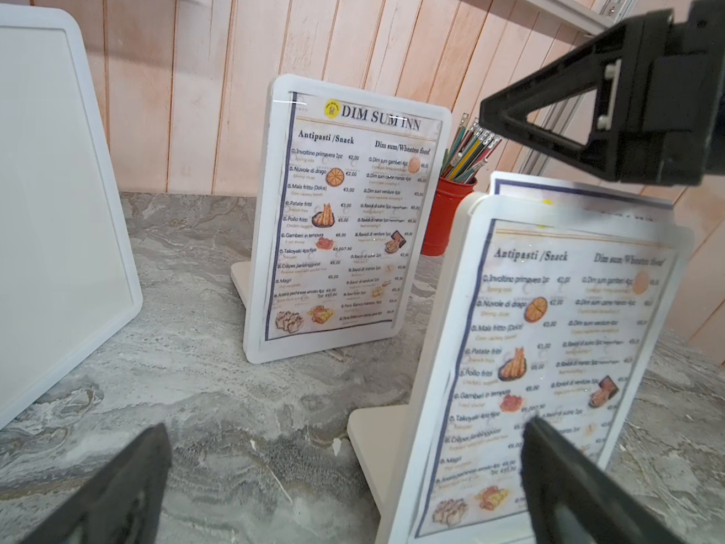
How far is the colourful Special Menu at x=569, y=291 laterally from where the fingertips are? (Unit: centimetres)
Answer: Right by 11.7 centimetres.
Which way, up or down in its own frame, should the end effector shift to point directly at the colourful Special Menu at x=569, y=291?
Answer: Down.
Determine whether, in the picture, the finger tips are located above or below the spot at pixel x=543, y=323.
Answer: Below.
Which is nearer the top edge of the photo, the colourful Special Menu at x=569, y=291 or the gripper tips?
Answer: The colourful Special Menu at x=569, y=291.
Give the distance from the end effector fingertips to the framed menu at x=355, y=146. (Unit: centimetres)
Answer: 21.1 centimetres.
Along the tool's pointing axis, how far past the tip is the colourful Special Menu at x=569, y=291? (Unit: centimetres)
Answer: 9.6 centimetres.
